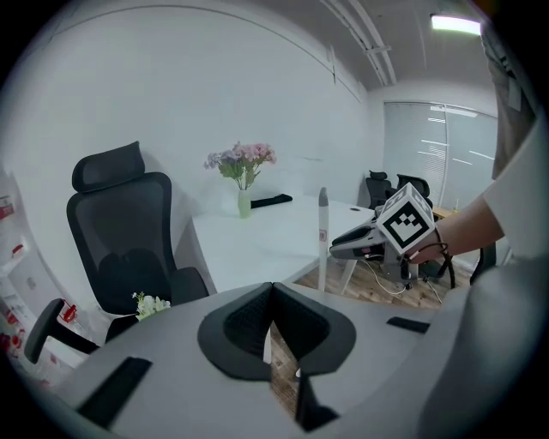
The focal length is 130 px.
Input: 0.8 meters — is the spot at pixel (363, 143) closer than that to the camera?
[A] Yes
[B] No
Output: [B]
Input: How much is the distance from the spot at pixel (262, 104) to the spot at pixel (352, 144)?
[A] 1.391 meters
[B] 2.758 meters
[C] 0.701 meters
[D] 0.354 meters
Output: [A]
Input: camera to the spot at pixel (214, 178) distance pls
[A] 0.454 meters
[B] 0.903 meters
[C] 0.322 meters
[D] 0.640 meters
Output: [D]
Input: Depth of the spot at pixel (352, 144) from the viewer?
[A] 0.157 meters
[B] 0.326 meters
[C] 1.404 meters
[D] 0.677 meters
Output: [C]
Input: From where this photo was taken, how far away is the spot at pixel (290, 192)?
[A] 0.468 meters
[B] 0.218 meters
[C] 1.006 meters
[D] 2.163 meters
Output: [C]
